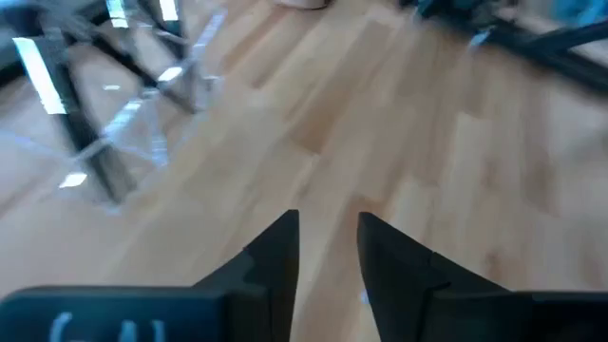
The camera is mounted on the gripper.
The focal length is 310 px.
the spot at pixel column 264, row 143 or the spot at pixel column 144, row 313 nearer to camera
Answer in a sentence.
That would be the spot at pixel column 144, row 313.
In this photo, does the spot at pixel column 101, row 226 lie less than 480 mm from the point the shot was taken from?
Yes.
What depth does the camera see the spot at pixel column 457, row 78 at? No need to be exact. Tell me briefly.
Depth: 432 mm.
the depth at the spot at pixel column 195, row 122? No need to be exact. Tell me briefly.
298 mm from the camera.
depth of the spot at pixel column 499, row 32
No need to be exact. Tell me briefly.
495 mm, roughly.
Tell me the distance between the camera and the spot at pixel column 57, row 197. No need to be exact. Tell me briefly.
Approximately 235 mm.
